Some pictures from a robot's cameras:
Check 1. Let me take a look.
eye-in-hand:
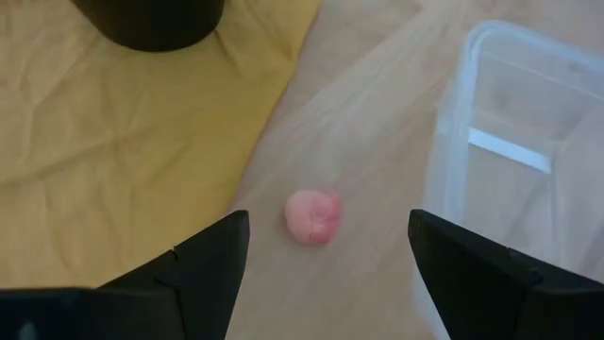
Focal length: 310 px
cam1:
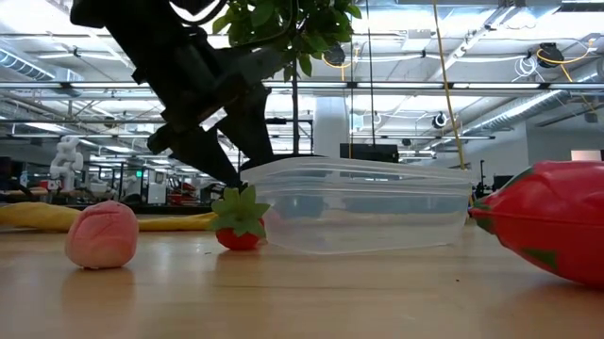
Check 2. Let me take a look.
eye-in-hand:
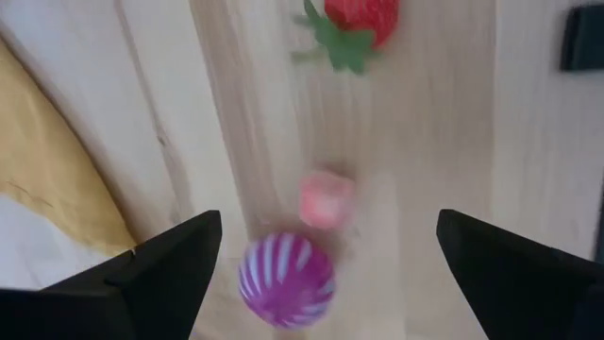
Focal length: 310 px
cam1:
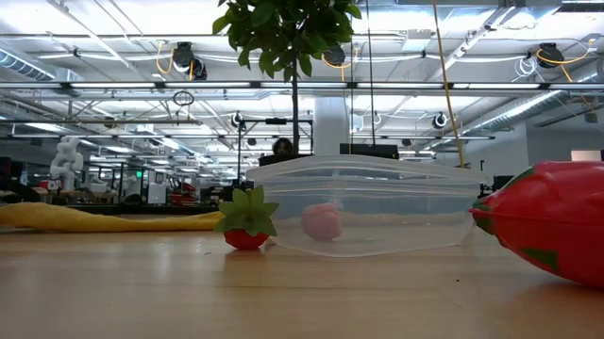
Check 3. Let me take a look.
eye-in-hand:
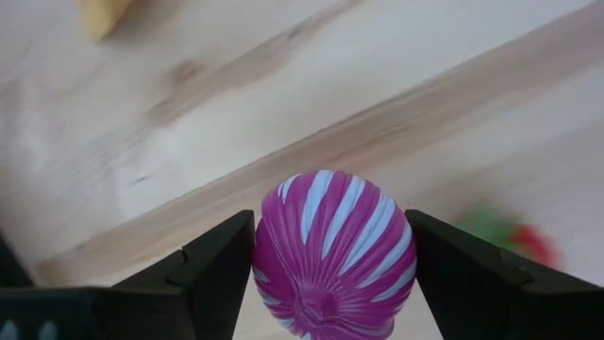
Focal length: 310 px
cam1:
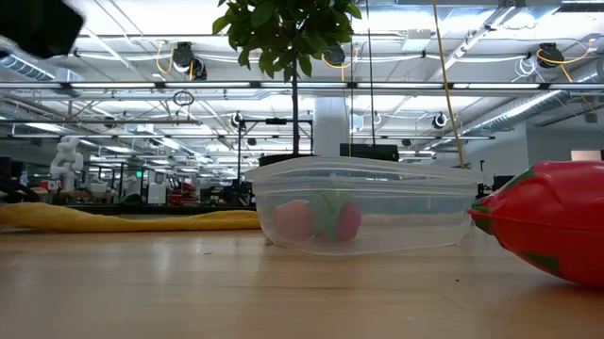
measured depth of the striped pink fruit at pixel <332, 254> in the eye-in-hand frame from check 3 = 8.3 centimetres
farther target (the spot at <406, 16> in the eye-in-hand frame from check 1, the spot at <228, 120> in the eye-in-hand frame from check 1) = the spot at <406, 16> in the eye-in-hand frame from check 1
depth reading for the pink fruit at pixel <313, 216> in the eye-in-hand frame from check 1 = 15.3 centimetres
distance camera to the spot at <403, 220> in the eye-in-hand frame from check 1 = 17.2 centimetres
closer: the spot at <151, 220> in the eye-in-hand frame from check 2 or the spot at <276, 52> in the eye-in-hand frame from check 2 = the spot at <276, 52> in the eye-in-hand frame from check 2
